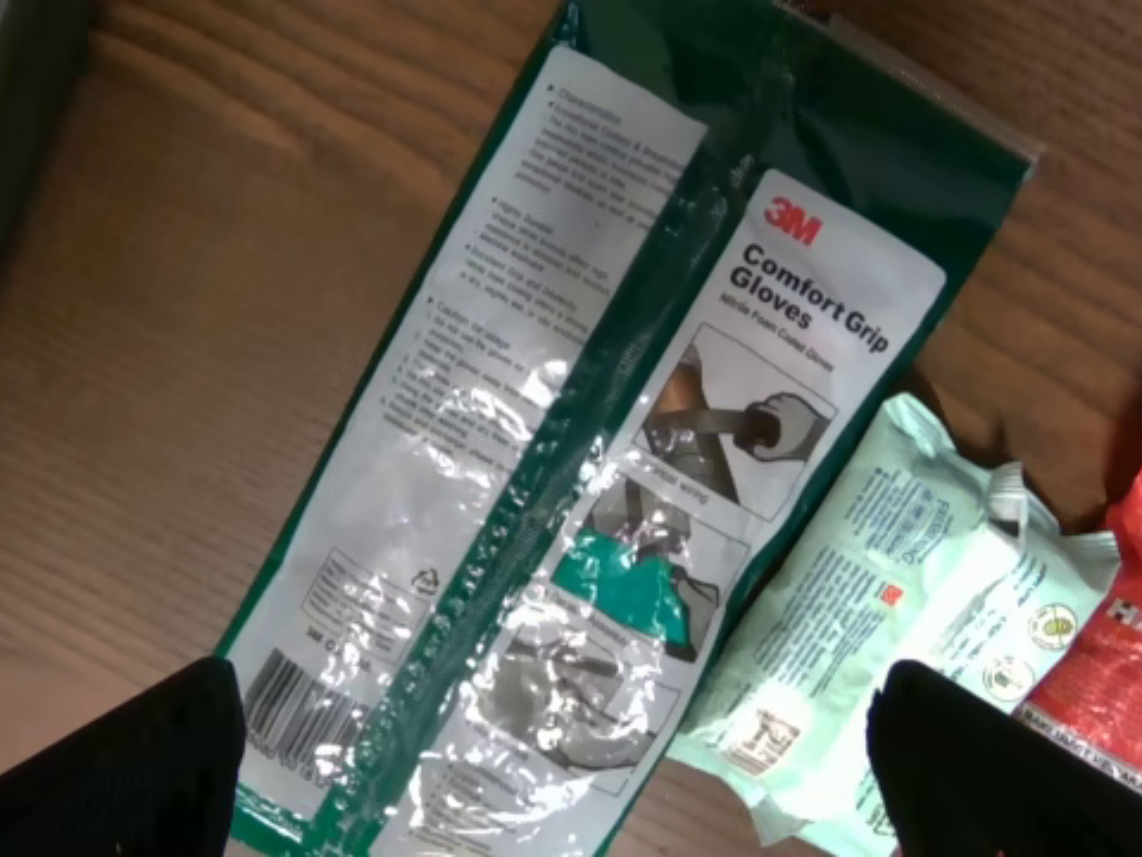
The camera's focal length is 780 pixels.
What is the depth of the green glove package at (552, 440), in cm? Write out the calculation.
True size ≈ 12.8 cm
Opposite edges: (387, 337), (760, 571)
Apparent size = √((760 - 387)² + (571 - 337)²) = 440 px
Distance from the camera = focal length · true size / apparent size = 780 · 12.8 / 440 = 22.7 cm
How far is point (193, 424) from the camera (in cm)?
24.1
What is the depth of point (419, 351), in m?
0.224
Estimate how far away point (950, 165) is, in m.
0.217
